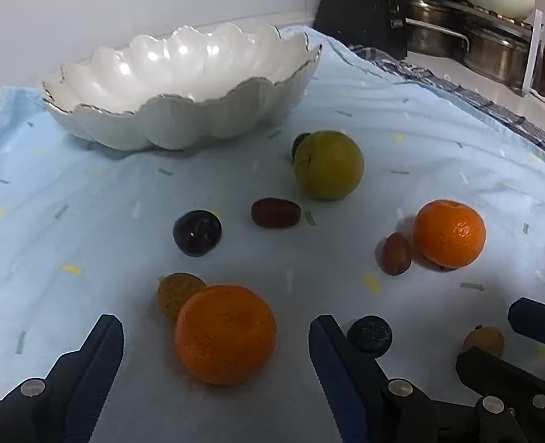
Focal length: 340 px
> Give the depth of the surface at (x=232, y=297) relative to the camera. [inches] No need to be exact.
6 in
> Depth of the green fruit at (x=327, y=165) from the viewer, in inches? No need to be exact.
9 in
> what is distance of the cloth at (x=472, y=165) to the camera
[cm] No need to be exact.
28 cm
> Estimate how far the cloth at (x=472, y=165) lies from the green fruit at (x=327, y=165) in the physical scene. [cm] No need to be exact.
17 cm
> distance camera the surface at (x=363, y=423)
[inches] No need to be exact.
3 in
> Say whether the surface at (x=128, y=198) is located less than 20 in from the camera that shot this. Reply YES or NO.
YES
